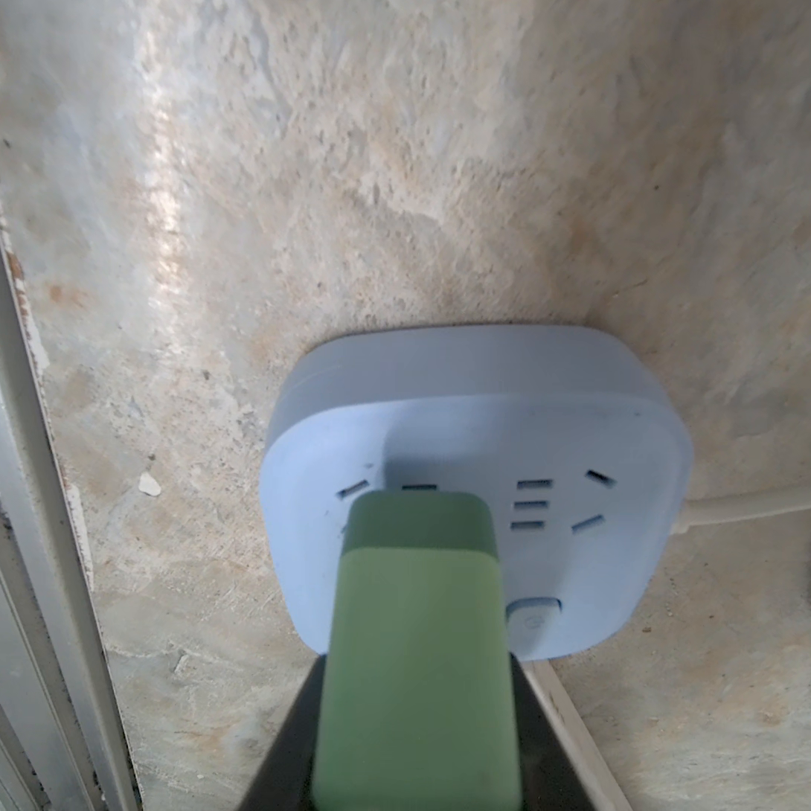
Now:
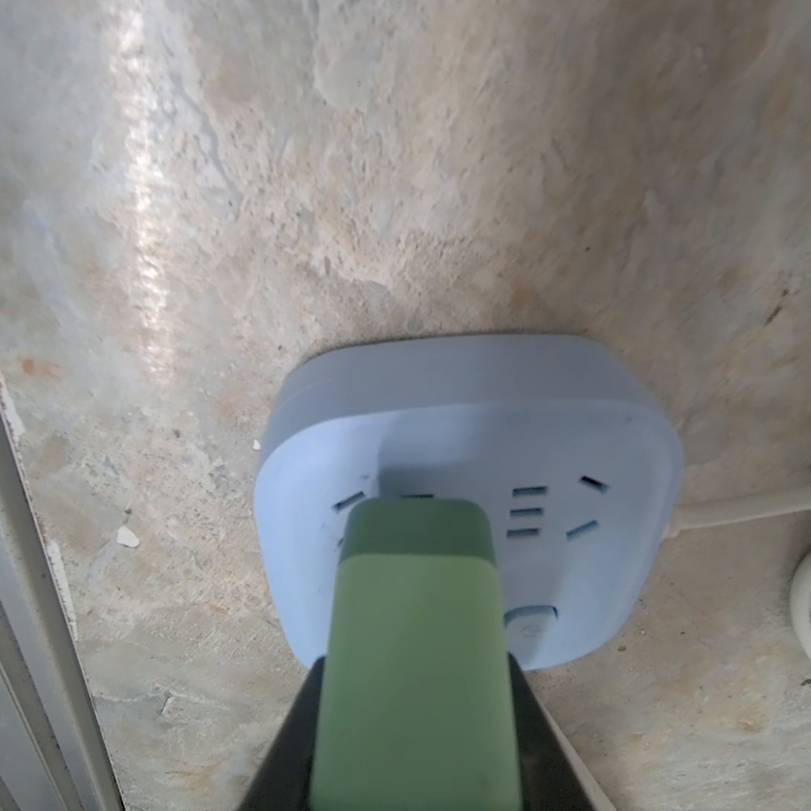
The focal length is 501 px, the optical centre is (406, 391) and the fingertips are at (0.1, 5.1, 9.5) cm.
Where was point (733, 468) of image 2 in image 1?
[785, 442]
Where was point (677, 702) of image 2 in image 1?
[697, 689]
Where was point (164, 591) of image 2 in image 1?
[184, 544]
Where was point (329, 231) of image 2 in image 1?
[382, 154]
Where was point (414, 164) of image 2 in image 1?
[479, 80]
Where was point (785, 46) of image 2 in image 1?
out of view
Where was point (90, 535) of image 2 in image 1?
[111, 480]
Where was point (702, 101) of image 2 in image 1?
[800, 19]
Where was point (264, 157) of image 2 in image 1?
[317, 66]
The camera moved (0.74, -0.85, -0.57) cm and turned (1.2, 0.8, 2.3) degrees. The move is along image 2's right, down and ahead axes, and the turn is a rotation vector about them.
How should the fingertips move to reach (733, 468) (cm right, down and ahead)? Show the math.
Same point in image 1: (785, 442)
Lens distortion: small
Corrected for the turn = (785, 442) rotated by (-1.2, -0.8, -2.3) degrees = (777, 437)
Disparity in x = 777 - 733 = 44 px
Pixels from centre = 777 - 406 = 371 px
Depth = (focal length * move right - pixels from centre * move ahead) / disparity = (501 * 0.74 - 371 * (-0.57)) / 44 = (370.74 - (-211.47)) / 44 = 582.21 / 44 = 13.2 cm
Right of the camera: about 8.7 cm
Down from the camera: about 1.9 cm
Offset = (right, down, depth) - fingertips = (8.7, 1.9, 13.2) - (0.1, 5.1, 9.5) = (8.6, -3.2, 3.7) cm
Would the fingertips close on that exact spot? no
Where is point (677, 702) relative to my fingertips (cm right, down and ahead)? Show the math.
Same point in image 1: (697, 689)
Lens distortion: small
Corrected for the turn = (697, 689) rotated by (-1.2, -0.8, -2.3) degrees = (703, 689)
Disparity in x = 703 - 677 = 26 px
Pixels from centre = 703 - 406 = 297 px
Depth = (focal length * move right - pixels from centre * move ahead) / disparity = (501 * 0.74 - 297 * (-0.57)) / 26 = (370.74 - (-169.29)) / 26 = 540.03 / 26 = 20.8 cm
Right of the camera: about 11.3 cm
Down from the camera: about 12.0 cm
Offset = (right, down, depth) - fingertips = (11.3, 12.0, 20.8) - (0.1, 5.1, 9.5) = (11.2, 6.9, 11.3) cm
Would the fingertips close on that exact spot? no
